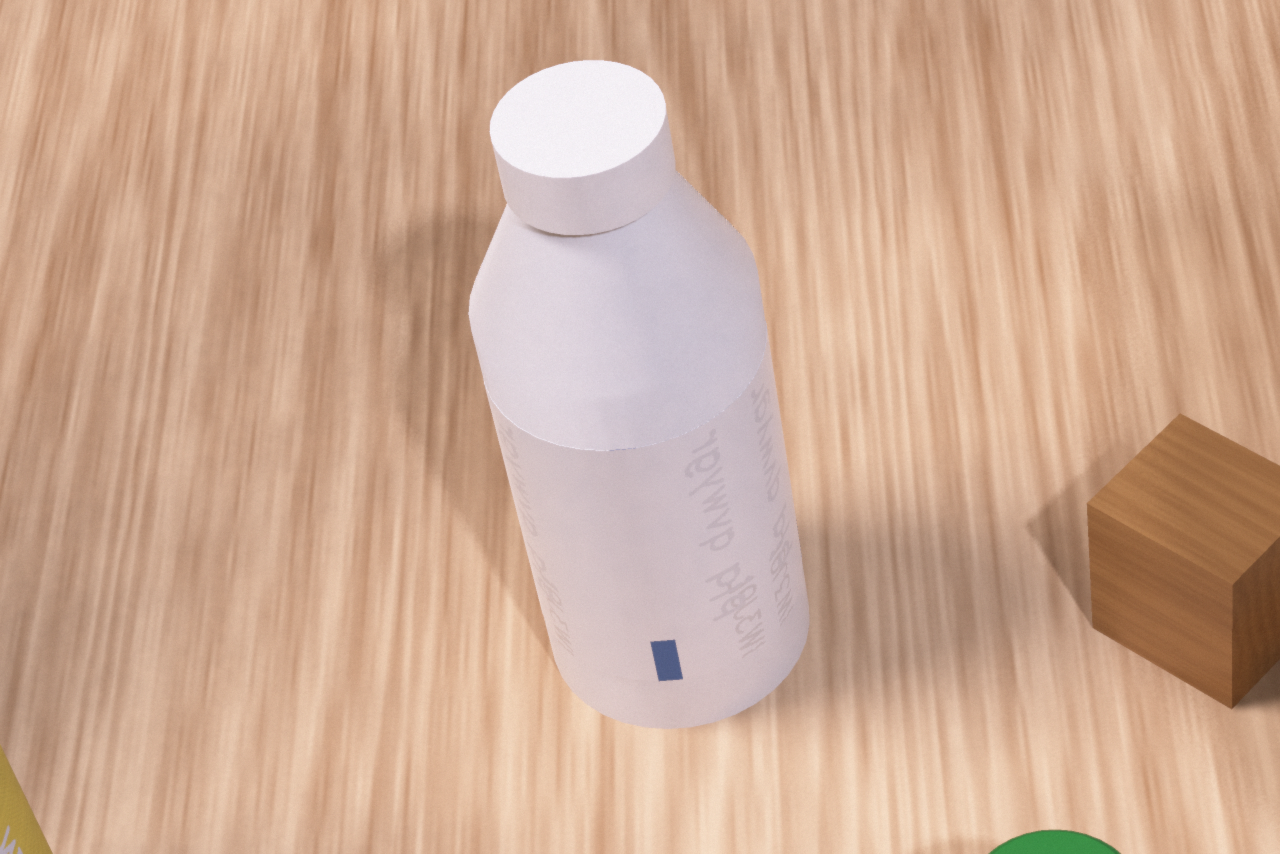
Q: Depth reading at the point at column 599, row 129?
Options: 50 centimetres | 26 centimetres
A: 50 centimetres
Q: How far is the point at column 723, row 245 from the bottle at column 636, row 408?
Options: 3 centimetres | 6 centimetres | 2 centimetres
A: 3 centimetres
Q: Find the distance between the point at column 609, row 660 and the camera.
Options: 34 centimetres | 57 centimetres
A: 57 centimetres
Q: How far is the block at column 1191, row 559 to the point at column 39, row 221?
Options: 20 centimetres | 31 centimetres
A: 31 centimetres
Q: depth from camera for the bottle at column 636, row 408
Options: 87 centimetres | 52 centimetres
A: 52 centimetres
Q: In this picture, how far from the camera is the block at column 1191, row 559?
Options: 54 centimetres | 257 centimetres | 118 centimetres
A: 54 centimetres
